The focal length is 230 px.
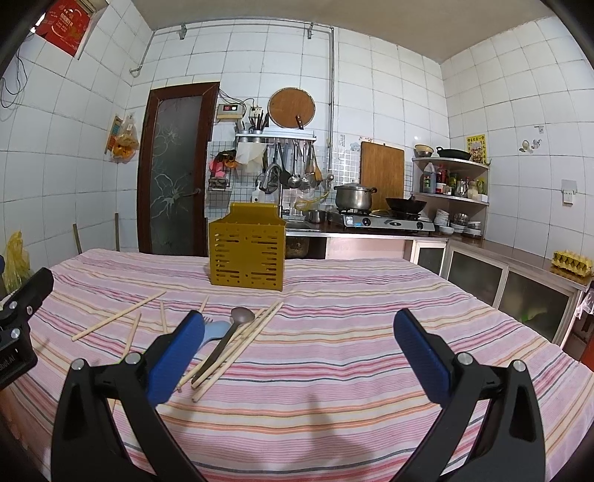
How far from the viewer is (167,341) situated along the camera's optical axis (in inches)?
2.89

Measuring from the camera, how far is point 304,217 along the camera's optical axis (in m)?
1.713

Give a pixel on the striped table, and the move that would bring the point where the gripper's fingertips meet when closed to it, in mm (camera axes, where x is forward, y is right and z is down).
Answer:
(334, 370), offset (95, 40, 105)

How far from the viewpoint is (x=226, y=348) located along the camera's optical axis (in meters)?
0.247

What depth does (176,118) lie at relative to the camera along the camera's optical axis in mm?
1472

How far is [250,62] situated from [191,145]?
2.868 feet

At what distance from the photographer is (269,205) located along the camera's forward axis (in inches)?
19.45

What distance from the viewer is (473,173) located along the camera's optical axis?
58.95 inches

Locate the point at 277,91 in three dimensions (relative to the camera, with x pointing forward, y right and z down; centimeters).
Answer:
(152.1, -15.9, -120.1)

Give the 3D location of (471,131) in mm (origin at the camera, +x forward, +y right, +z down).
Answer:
(1508, 1645, -1064)

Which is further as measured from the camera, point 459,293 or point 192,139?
point 192,139

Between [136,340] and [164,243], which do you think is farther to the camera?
[164,243]

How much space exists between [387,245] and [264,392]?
132.5 centimetres

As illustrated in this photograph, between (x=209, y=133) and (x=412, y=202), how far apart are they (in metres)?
1.579

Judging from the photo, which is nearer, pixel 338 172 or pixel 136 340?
pixel 136 340

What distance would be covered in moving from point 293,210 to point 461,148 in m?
1.788

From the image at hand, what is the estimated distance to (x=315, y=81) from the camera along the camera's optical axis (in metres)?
1.559

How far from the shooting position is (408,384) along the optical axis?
0.621 ft
